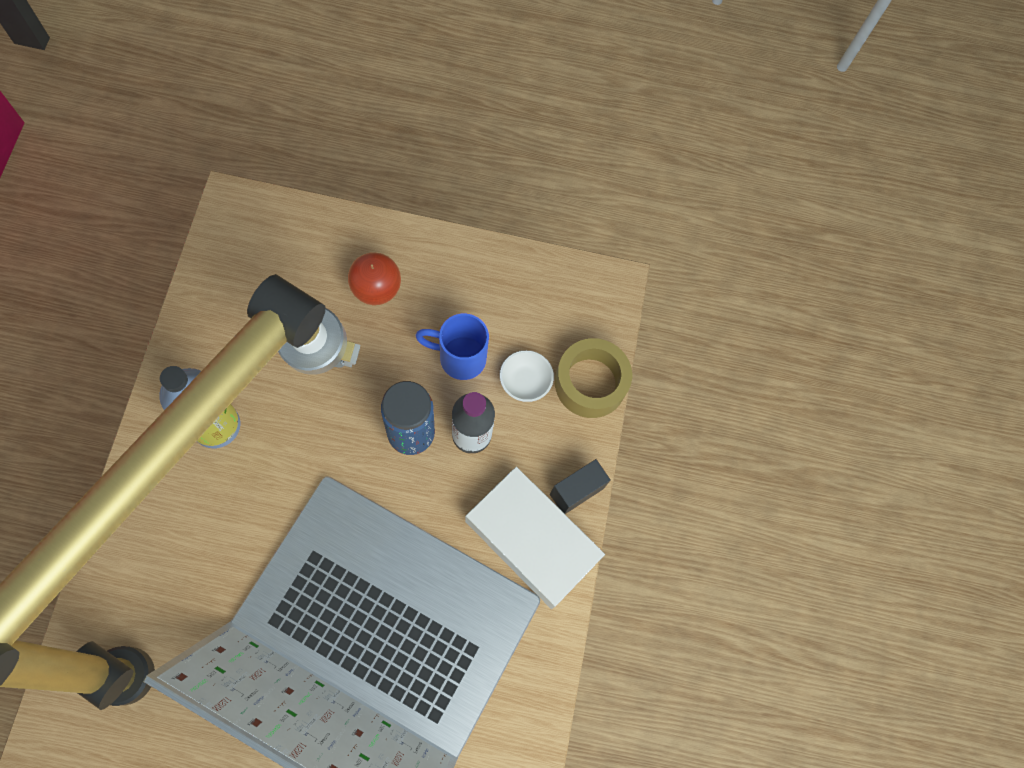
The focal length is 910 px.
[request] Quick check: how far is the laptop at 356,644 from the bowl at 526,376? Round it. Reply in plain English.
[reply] The actual distance between the laptop at 356,644 and the bowl at 526,376 is close to 0.4 meters.
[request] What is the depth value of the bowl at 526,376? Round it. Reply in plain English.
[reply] The distance between the camera and the bowl at 526,376 comes out to 1.4 meters.
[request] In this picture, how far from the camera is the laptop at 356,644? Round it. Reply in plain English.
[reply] The range from the camera to the laptop at 356,644 is 1.2 meters.
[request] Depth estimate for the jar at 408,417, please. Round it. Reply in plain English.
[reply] The jar at 408,417 sits 1.2 meters from the camera.
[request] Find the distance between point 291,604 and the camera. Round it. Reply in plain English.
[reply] The estimated depth of point 291,604 from the camera is 1.2 meters.
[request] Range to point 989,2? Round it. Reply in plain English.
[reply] Looking through the camera, point 989,2 is about 2.5 meters away.
